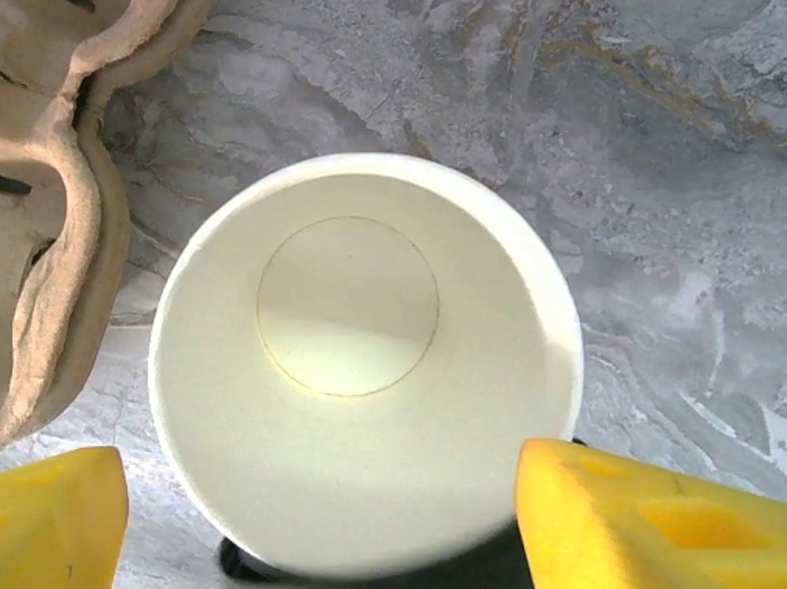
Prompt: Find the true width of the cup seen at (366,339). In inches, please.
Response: About 3.4 in across.

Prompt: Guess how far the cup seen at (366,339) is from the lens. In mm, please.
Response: It's roughly 199 mm from the lens.

